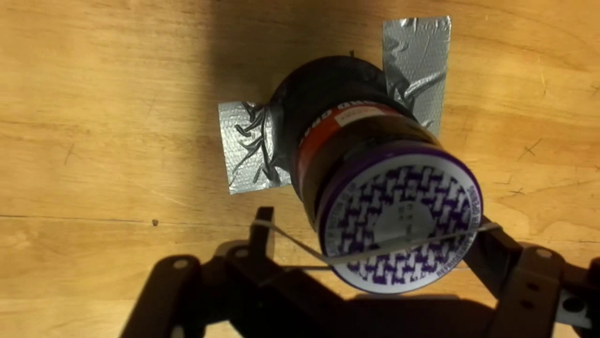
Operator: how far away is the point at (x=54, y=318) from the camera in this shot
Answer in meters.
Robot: 0.295m
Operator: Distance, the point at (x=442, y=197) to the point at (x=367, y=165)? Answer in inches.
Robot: 1.3in
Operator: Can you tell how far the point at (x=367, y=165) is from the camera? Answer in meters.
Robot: 0.127m
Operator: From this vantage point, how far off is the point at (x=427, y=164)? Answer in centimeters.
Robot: 12.7cm
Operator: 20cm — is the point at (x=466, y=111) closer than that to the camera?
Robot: no
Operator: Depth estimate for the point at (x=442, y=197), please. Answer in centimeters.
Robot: 13.4cm
